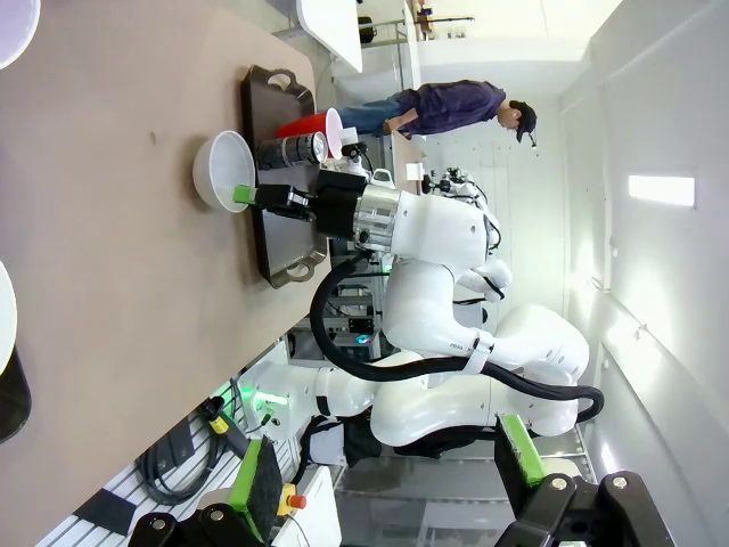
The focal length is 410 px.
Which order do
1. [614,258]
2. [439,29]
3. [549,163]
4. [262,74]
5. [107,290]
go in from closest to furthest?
[107,290] → [262,74] → [614,258] → [439,29] → [549,163]

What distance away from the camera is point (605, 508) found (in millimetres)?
88

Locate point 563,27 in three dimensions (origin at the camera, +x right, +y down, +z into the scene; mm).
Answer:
(1930, -2438, 3144)

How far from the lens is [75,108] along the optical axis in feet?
1.03

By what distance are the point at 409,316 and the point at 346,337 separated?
6.774 ft

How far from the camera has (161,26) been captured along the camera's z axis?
0.41 meters

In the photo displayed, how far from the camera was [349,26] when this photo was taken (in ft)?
4.02

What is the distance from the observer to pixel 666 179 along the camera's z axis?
88.71 inches

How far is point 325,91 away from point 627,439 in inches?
154.61

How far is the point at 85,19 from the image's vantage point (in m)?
0.30

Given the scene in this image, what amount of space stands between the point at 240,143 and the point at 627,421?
3.51 m

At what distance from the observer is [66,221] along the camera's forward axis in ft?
1.05

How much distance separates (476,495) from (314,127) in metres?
3.23

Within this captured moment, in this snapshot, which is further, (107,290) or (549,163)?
(549,163)

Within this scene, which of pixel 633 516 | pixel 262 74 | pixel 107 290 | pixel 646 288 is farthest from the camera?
pixel 646 288

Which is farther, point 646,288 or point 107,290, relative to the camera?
point 646,288

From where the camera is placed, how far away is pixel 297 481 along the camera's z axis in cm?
108.2

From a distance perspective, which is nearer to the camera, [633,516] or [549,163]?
[633,516]

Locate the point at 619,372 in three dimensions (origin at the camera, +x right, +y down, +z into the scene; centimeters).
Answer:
(219.9, 79.3, 303.2)

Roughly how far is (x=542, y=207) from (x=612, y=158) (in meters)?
1.10

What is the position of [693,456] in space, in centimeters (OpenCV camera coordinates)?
(205.2, 109.9, 180.6)

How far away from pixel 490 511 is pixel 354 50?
325.9 centimetres

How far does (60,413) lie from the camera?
0.988ft
